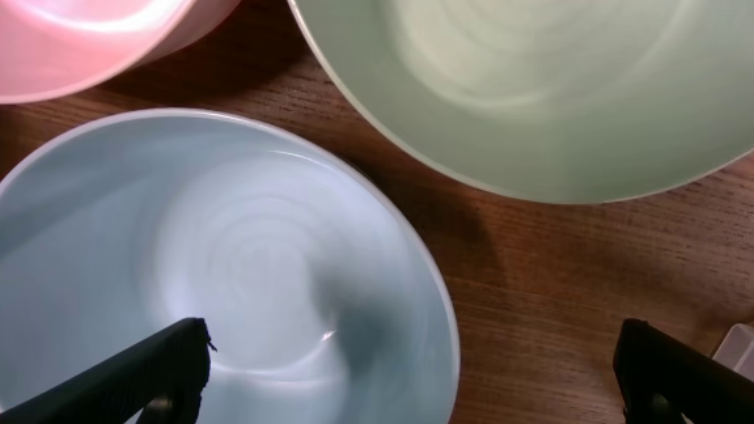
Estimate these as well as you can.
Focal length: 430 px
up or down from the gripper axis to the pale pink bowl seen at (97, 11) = up
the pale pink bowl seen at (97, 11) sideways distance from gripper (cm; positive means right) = -9.4
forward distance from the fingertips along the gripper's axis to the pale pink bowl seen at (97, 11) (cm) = 6.6
